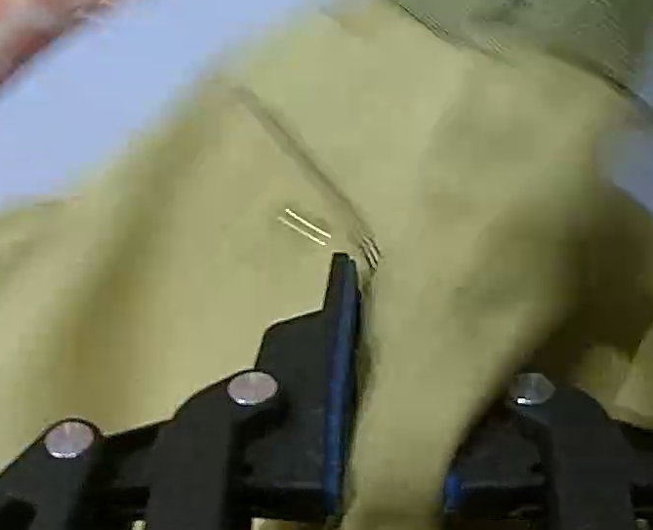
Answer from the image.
How far away does the spot at pixel 307,200 sit from the point where this was shot, in cm? Round it. Leave out the unit. Answer: 18
How far away does the spot at pixel 149,57 sit from the point where this was shot, in cm? Round it. Leave out the unit. Answer: 31
How far away does the spot at pixel 252,30 sit from the point where this was shot, in cm? Round it. Leave out the unit. Answer: 29
How far away does the spot at pixel 296,411 sit from the point where this was shot, in cm? Round it. Leave out the unit. Answer: 8
How far away does the spot at pixel 404,57 sit from the point where this was shot, in cm? Round it. Leave out the unit. Answer: 19
